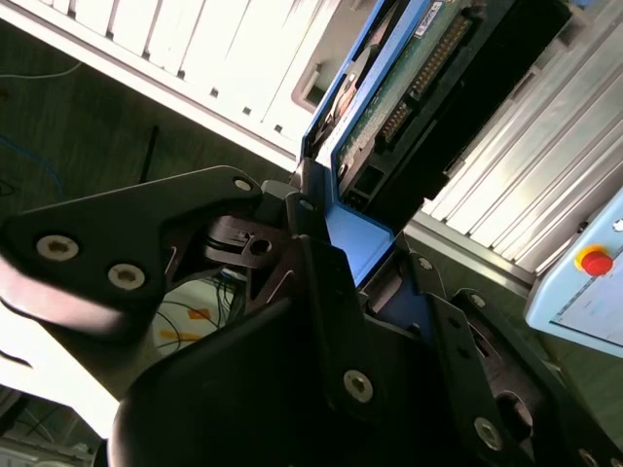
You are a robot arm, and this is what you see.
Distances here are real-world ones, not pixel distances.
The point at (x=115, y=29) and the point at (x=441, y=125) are 412mm apart.
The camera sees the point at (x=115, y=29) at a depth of 395mm.
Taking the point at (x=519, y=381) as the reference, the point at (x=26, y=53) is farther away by 1083mm.
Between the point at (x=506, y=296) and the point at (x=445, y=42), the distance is 1650mm.
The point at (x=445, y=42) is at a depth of 106mm.
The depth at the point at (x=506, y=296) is 1541mm.
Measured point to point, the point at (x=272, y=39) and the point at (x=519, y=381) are 387mm apart.
